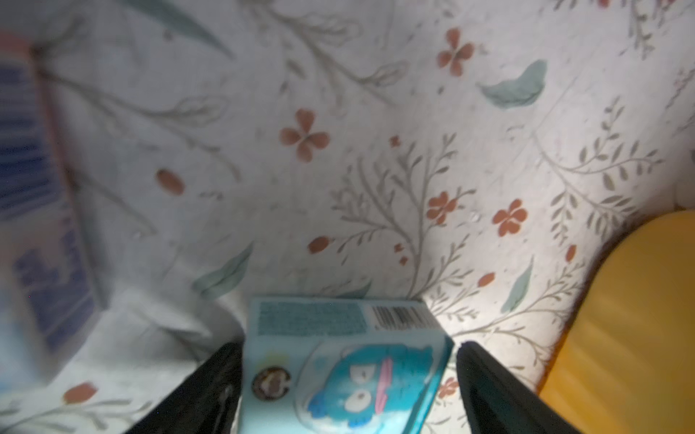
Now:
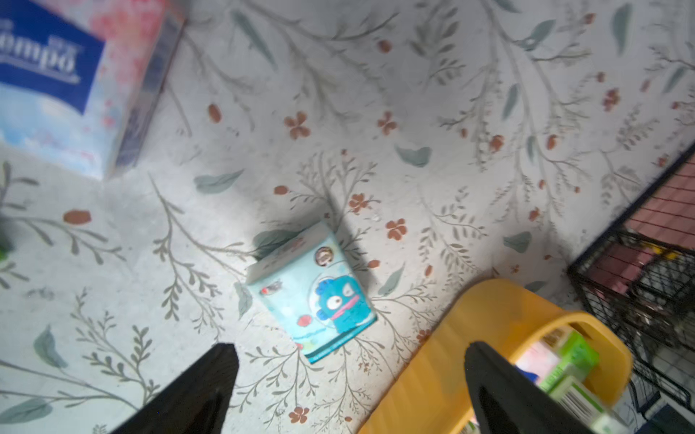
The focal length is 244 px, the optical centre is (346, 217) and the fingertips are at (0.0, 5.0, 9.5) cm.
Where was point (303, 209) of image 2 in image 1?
[361, 255]
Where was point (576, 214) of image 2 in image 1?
out of view
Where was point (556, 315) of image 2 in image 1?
out of view
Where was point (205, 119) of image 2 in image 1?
[161, 197]
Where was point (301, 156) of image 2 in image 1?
[329, 182]
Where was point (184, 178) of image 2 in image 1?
[178, 292]
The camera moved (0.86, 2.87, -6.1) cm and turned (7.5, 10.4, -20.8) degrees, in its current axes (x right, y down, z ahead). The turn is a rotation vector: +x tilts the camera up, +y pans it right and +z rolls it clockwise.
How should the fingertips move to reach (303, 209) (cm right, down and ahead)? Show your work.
In image 1: (361, 255)
Lens distortion: small
With the camera's turn undone = (361, 255) rotated by (-7.5, -10.4, 20.8) degrees = (296, 283)
Parallax in y = 283 - 209 = 74 px
Pixels from centre = 283 - 217 = 66 px
Depth = (focal length * move down - pixels from centre * move ahead) / parallax = (244 * 2.87 - 66 * (-6.1)) / 74 = (700.28 - (-402.6)) / 74 = 1102.88 / 74 = 14.9 cm
Right of the camera = (x - centre x) * depth / focal length = (303 - 346) * 14.9 / 244 = -2.6 cm
Down from the camera = (y - centre y) * depth / focal length = (209 - 217) * 14.9 / 244 = -0.5 cm
Offset = (right, down, depth) - fingertips = (-2.6, -0.5, 14.9) - (0.0, 5.0, 9.5) = (-2.6, -5.5, 5.4) cm
Would the fingertips close on that exact spot? no
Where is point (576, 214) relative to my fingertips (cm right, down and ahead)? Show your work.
In image 1: out of view, so can't triangulate
Estimated depth ~ 22.3 cm
Right of the camera = (x - centre x) * depth / focal length = (576 - 346) * 22.3 / 244 = 21.0 cm
Down from the camera = (y - centre y) * depth / focal length = (214 - 217) * 22.3 / 244 = -0.3 cm
Offset = (right, down, depth) - fingertips = (21.0, -0.3, 22.3) - (0.0, 5.0, 9.5) = (21.0, -5.3, 12.8) cm
Would the fingertips close on that exact spot? no
